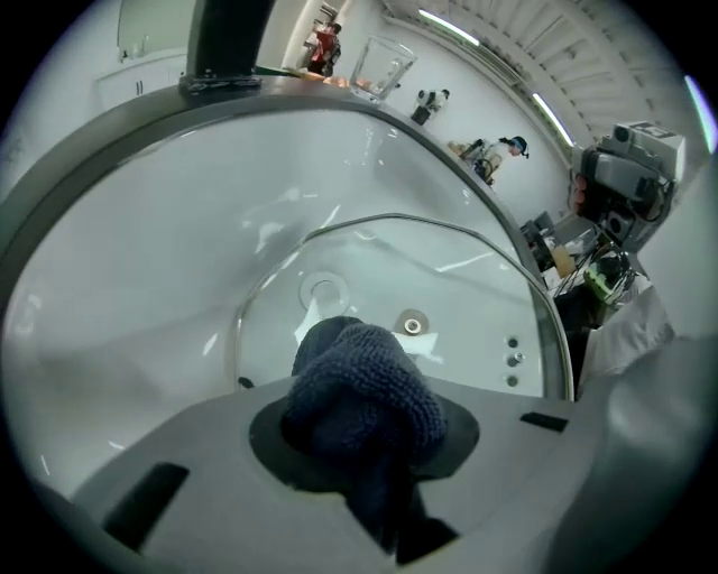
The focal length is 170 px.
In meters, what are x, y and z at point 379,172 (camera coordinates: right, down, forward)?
(0.035, -0.178, 0.235)

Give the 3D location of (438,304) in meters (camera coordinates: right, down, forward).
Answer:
(0.112, 0.027, 0.221)

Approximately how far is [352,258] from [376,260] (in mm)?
35

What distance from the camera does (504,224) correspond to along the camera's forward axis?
0.708 ft

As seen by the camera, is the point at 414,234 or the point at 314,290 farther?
the point at 414,234

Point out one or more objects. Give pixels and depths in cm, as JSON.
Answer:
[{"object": "dark blue cloth", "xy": [362, 381], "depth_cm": 5.7}]

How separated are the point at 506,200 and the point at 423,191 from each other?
168.37 inches

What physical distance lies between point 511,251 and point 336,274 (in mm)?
263

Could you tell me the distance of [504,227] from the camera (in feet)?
0.71

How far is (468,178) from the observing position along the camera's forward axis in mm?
212

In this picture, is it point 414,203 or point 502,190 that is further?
point 502,190

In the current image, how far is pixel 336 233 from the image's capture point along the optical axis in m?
0.22

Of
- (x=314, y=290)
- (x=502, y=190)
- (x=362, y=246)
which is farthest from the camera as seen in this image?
(x=502, y=190)

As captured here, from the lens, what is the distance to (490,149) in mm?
1198

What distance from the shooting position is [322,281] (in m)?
0.20

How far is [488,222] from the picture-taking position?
22.7 centimetres

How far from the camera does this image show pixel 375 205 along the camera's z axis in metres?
0.25

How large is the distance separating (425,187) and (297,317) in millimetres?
266
